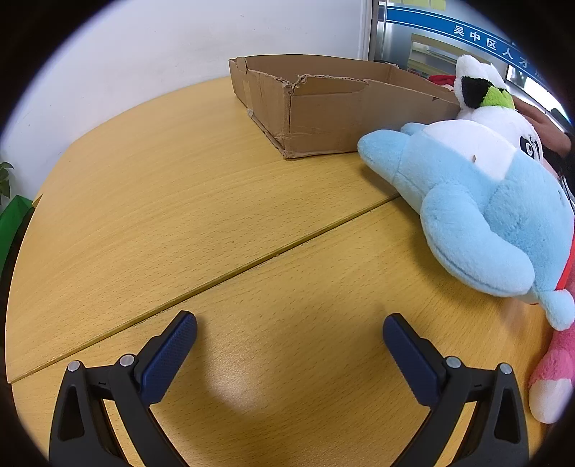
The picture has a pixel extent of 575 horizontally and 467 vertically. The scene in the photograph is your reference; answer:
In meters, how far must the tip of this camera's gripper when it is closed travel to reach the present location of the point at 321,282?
0.026

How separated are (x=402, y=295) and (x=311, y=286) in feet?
0.196

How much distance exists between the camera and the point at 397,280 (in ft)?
0.434

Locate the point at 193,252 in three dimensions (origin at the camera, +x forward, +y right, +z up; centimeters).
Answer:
(13.8, -6.3, -0.1)

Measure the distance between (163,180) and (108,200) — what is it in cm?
7.0

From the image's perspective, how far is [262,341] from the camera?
0.360 feet

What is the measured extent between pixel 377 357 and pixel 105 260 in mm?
201

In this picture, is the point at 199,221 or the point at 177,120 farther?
the point at 177,120

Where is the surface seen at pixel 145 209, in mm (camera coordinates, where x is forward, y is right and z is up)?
(164, -125, 36)

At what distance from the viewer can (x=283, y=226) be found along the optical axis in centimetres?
15.3

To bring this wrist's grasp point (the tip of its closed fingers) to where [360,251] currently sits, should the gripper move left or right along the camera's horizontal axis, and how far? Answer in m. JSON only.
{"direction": "right", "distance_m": 0.050}

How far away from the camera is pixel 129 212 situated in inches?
6.41

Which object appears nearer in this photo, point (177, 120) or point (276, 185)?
point (276, 185)

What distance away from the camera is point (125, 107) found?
1.507 ft

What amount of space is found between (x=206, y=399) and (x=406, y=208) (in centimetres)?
20.2

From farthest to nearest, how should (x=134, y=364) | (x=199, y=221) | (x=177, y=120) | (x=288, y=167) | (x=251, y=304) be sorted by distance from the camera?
(x=177, y=120) → (x=288, y=167) → (x=199, y=221) → (x=251, y=304) → (x=134, y=364)

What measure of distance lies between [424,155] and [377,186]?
0.063 metres

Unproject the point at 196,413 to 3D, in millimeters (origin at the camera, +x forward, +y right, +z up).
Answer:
(84, -47, -84)

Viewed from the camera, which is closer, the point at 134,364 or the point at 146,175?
the point at 134,364

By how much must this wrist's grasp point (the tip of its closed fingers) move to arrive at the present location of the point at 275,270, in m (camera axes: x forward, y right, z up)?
(0.004, -0.007, 0.023)

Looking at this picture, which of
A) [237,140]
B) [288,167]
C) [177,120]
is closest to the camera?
[288,167]

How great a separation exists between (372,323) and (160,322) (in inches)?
4.84

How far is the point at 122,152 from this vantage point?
24.5 centimetres

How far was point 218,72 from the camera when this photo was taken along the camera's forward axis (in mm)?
548

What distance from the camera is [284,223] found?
15.5cm

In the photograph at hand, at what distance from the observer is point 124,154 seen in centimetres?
23.9

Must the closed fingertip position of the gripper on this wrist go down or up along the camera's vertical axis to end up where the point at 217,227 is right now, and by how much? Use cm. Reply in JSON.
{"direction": "up", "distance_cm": 5.1}
